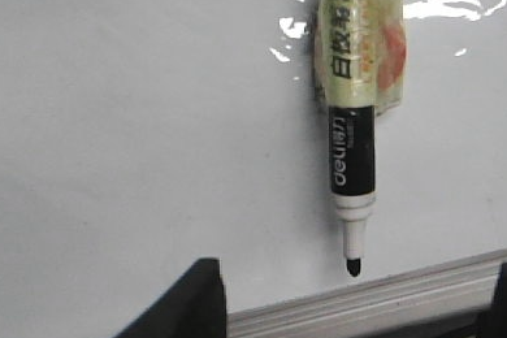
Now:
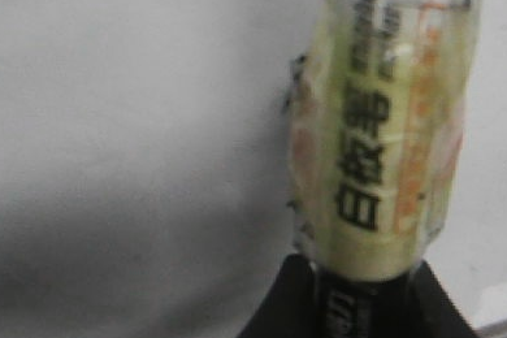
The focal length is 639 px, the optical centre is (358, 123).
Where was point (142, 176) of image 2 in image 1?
[284, 104]
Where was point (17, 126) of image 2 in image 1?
[220, 63]
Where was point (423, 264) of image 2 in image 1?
on the gripper
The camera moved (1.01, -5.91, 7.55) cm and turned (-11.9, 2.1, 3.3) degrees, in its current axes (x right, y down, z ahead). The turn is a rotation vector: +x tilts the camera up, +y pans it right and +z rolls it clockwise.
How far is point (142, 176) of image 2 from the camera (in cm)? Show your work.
In image 1: (284, 104)
Lens distortion: small
Corrected for the turn = (284, 104) rotated by (11.9, -2.1, -3.3) degrees = (253, -27)
Disparity in y = -27 - 176 = -203 px
Pixels from centre = -27 - 123 = -150 px
Depth = (focal length × move down - pixels from centre × move ahead) / disparity = (639 × (-5.91) - (-150) × 7.55) / (-203) = (-3776.49 - (-1132.5)) / (-203) = -2643.99 / (-203) = 13.0 cm
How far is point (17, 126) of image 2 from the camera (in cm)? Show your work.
In image 1: (220, 63)
Lens distortion: small
Corrected for the turn = (220, 63) rotated by (11.9, -2.1, -3.3) degrees = (182, -67)
Disparity in y = -67 - 126 = -193 px
Pixels from centre = -67 - 123 = -190 px
Depth = (focal length × move down - pixels from centre × move ahead) / disparity = (639 × (-5.91) - (-190) × 7.55) / (-193) = (-3776.49 - (-1434.5)) / (-193) = -2341.99 / (-193) = 12.1 cm
